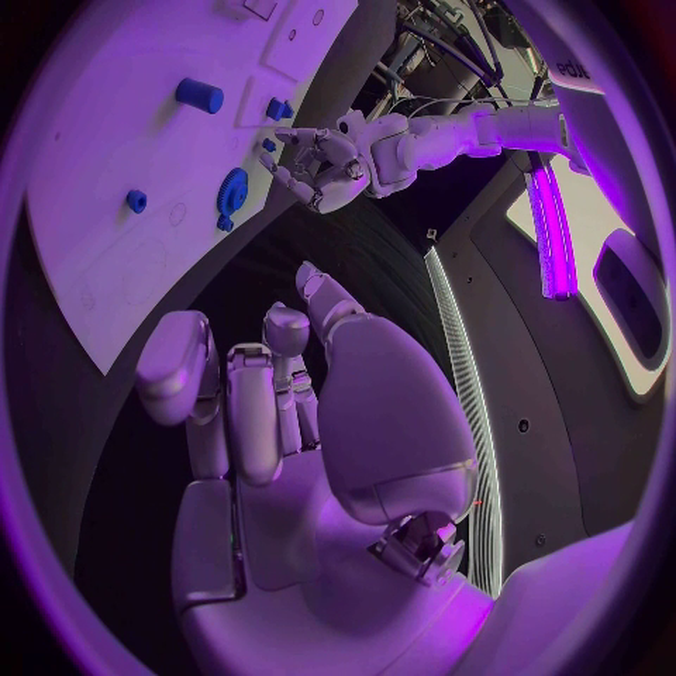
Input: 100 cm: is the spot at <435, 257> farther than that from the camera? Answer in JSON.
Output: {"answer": true}
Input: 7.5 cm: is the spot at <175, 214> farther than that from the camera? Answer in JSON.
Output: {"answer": true}
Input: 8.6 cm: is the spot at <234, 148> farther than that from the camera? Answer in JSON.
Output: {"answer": true}
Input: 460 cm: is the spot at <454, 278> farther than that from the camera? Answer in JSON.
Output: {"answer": false}
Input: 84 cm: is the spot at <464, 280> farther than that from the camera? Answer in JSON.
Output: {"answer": true}
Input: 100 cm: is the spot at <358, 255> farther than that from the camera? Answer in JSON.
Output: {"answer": true}
